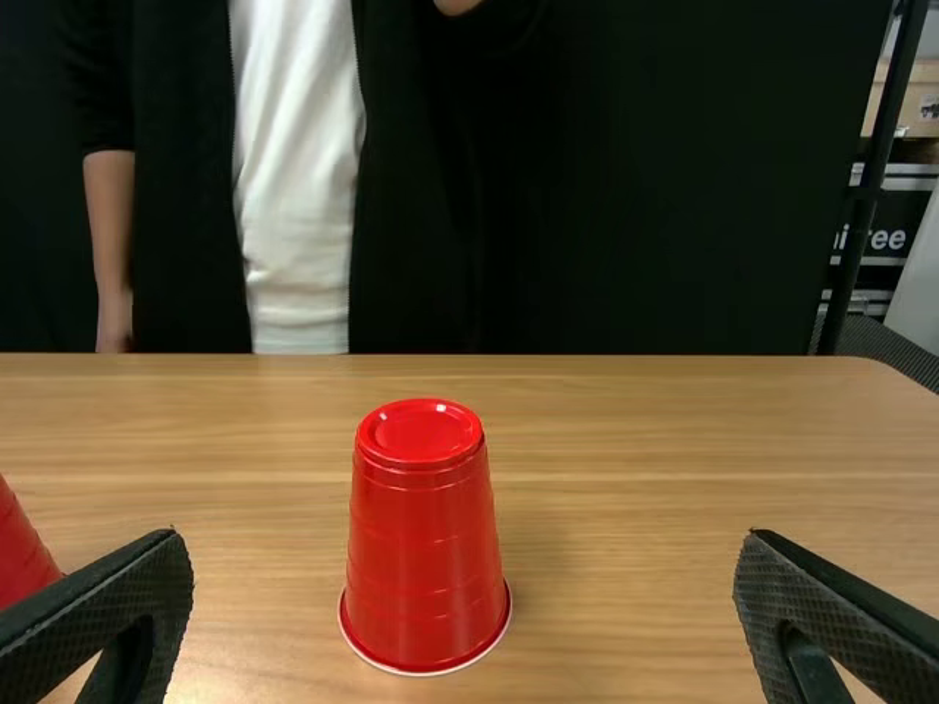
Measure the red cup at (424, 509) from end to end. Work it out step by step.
Physical span: about 13.8 cm
Opposite edges: (424, 399), (424, 675)
Span in the image = 675 - 399 = 276 px
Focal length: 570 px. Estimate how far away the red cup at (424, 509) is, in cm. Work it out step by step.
Depth = focal length * physical span / span in the image = 570 * 13.8 / 276 = 28.5 cm
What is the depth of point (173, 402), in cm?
54.1
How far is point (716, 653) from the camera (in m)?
0.29
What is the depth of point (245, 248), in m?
0.63
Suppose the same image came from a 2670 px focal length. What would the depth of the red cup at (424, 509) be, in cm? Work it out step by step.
Depth = focal length * physical span / span in the image = 2670 * 13.8 / 276 = 133.5 cm
